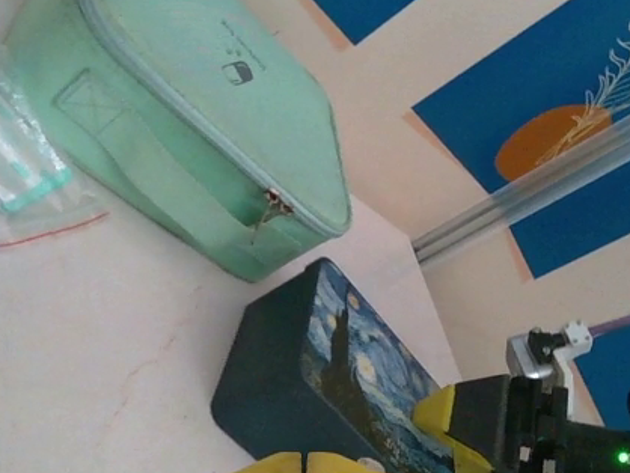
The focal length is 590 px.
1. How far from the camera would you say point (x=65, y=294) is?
315 mm
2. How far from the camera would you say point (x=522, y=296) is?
859 mm
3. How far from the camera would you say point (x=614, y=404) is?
738 mm
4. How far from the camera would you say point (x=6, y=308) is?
281 mm
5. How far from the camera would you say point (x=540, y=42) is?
692 mm
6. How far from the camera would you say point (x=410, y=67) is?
677 mm
